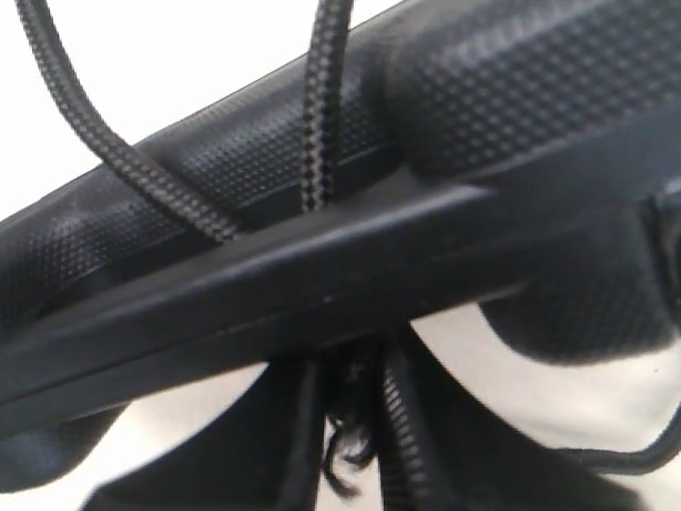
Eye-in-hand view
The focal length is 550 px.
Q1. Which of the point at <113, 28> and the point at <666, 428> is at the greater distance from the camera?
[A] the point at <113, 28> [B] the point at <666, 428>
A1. A

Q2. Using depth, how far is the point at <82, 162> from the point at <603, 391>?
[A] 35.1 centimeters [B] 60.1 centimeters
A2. A

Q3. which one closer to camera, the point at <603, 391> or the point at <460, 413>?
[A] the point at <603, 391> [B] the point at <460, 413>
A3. B

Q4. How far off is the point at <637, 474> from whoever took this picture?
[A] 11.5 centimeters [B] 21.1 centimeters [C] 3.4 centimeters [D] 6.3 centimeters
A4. B

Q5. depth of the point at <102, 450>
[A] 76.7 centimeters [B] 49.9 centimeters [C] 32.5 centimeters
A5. C

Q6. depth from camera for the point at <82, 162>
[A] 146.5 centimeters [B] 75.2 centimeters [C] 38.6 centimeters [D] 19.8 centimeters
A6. C

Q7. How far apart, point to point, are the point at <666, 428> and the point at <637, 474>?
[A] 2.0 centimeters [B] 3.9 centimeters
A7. A

